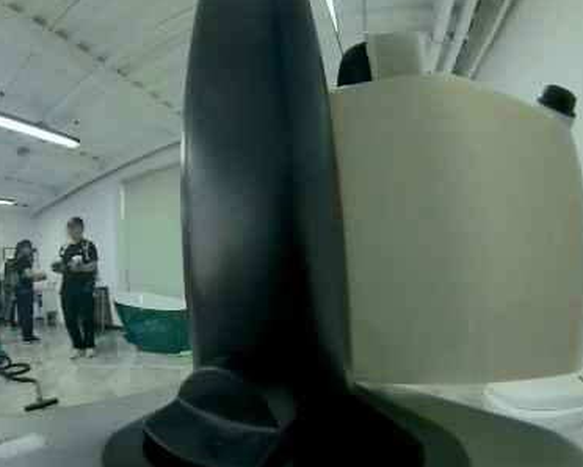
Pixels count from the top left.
(1) how much further back is the point at (157, 260) compared to the point at (144, 296)
Report lengths in feet.
Solution: 1.5 feet
(2) Work out whether the point at (90, 270) or the point at (176, 188) is the more distant one.
Solution: the point at (176, 188)
(3) From the point at (90, 270), how far is the point at (157, 260)? Report lengths in feet.
Solution: 3.1 feet
(4) Now determine: the point at (96, 320) or the point at (79, 238), which is farther from the camera?
Solution: the point at (96, 320)
